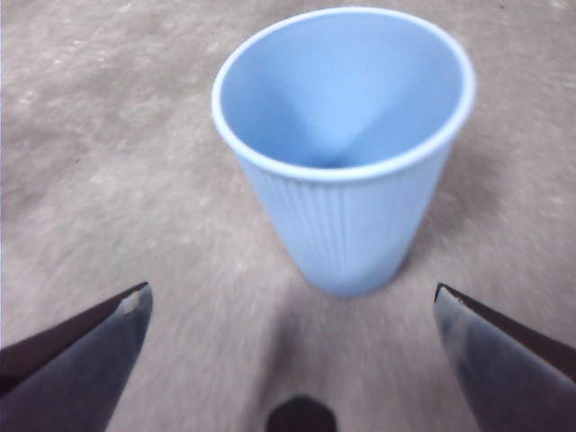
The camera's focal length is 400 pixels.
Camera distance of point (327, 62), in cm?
16.7 centimeters
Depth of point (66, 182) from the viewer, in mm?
273 millimeters
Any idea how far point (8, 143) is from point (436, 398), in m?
0.332 meters
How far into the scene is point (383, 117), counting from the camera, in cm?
17.8 centimeters
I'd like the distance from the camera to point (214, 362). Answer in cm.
18.9 centimeters
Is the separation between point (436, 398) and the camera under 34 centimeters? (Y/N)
Y
